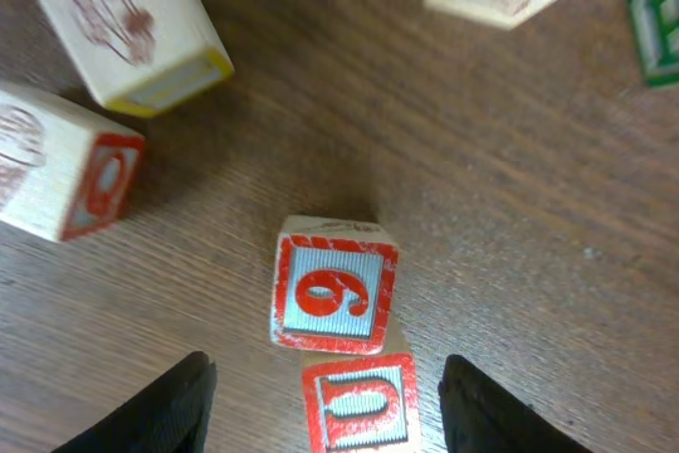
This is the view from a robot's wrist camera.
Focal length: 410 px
the ice-cream cube @ (34,159) left/right of gripper: left
the ice-cream cube @ (34,159) along-axis offset from the gripper tips (centimetres): 2.0
hand-cam up/down offset from the tool axis to the ice-cream cube @ (34,159) (centimetres; count up as positive): +4.6
